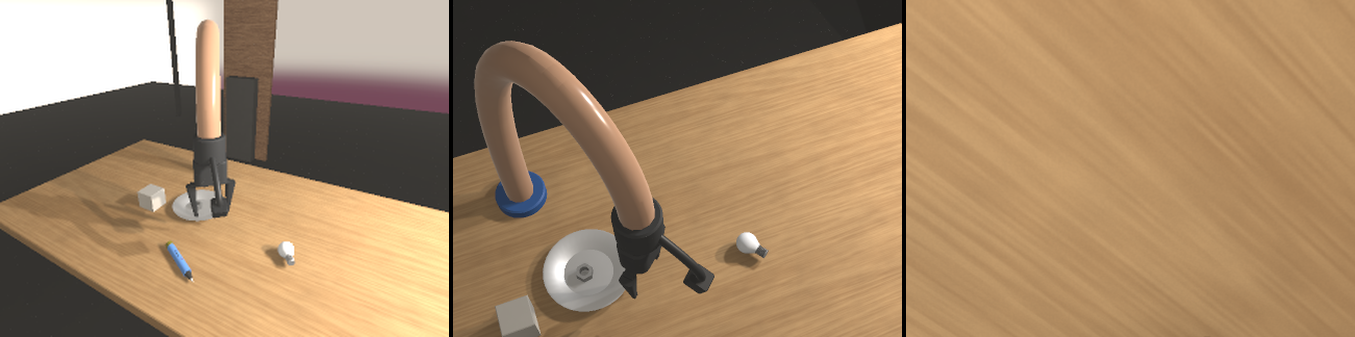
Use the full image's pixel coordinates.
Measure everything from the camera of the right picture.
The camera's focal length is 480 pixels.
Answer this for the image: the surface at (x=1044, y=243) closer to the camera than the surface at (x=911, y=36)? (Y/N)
N
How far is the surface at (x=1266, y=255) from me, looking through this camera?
About 15.0 cm from the camera.
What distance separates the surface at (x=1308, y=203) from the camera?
Close to 14.3 cm.
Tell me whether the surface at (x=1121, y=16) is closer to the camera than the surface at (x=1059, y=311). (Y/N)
Y
